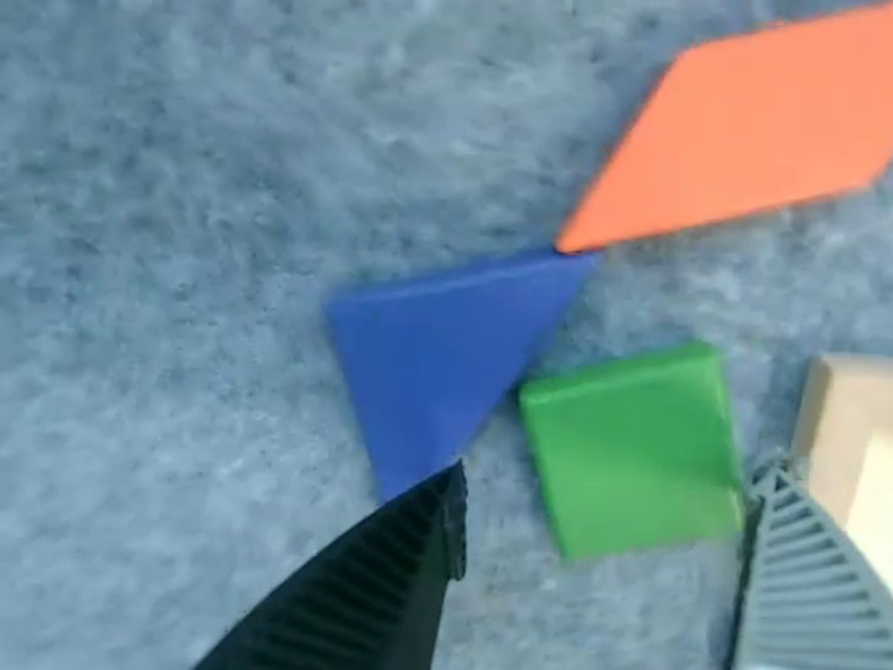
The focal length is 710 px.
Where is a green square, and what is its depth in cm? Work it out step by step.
Pixel: (634, 433)
Opposite edges: (541, 479), (732, 433)
Span in the image = √((732 − 541)² + (479 − 433)²) = 196 px
True span ≈ 3.4 cm
Distance from the camera = focal length × true span ÷ span in the image = 710 × 3.4 ÷ 196 = 12.3 cm
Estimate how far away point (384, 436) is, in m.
0.127
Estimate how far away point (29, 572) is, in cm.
15.0
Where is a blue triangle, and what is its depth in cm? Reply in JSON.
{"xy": [437, 346], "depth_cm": 12.1}
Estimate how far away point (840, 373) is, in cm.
12.1
